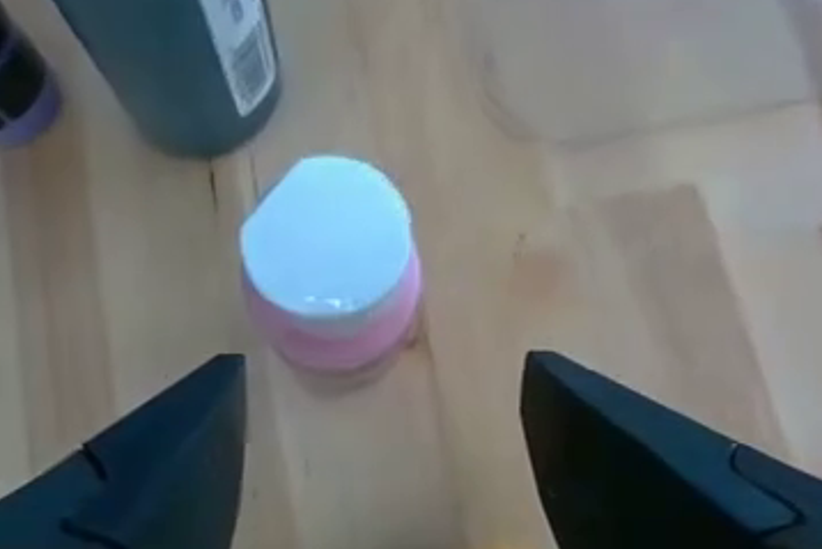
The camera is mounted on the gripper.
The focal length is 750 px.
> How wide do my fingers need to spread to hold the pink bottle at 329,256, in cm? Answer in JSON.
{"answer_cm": 2.7}
